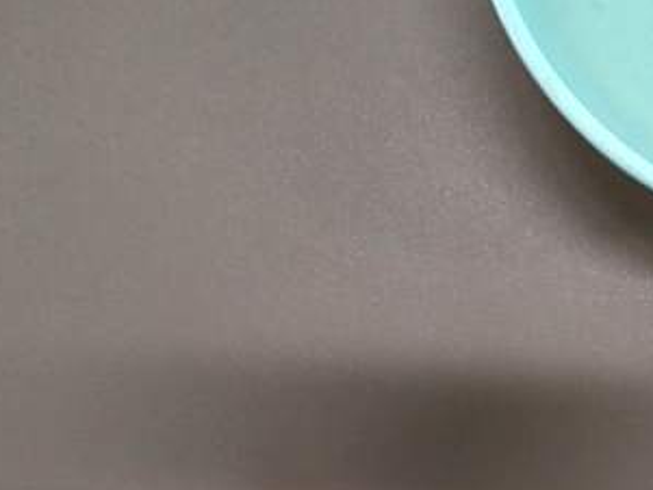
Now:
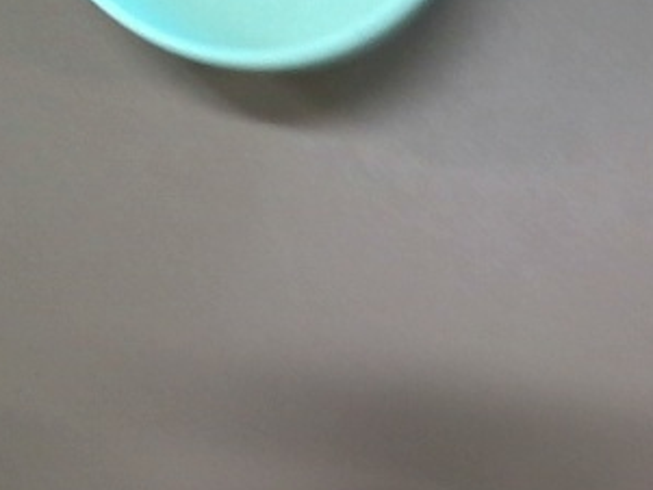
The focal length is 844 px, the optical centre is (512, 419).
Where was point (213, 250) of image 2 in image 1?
out of view
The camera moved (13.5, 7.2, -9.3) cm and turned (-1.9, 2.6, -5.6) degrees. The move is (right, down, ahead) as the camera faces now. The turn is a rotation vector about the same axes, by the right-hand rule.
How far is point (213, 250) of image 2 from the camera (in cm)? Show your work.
Same point in image 1: out of view, so can't triangulate
Depth ≈ 30.2 cm
